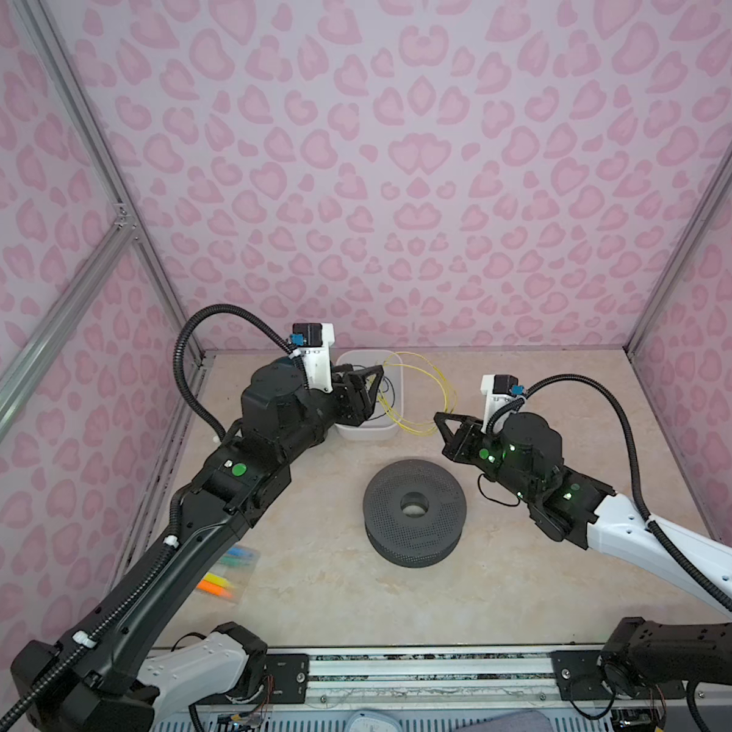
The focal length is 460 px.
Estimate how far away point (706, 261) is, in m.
0.993
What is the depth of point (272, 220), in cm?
98.3
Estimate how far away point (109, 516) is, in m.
0.910
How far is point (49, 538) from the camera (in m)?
0.756
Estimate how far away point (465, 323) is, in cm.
120.1
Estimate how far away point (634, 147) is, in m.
0.877
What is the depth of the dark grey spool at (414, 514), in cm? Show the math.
Edges: (362, 514), (467, 514)
Real span ≈ 20.1 cm
Span in pixels = 467 − 362 = 105 px
Distance from the camera = focal length × real span ÷ span in pixels = 460 × 20.1 ÷ 105 = 88.1 cm
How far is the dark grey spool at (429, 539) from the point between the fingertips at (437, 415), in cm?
24.3
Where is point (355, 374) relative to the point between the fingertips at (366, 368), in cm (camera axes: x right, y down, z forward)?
-1.0, 1.3, -8.9
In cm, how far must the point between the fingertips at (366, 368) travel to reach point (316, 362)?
10.9
